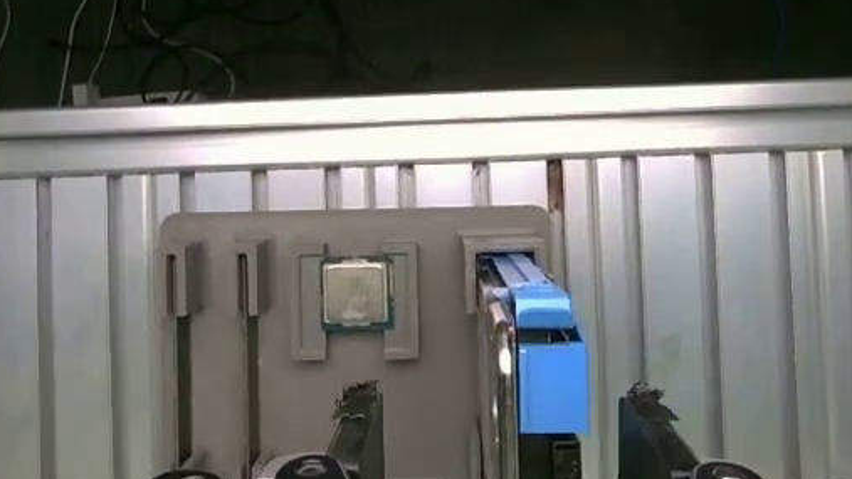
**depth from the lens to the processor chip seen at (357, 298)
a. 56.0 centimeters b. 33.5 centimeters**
b

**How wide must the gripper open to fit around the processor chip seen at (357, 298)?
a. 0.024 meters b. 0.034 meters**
b

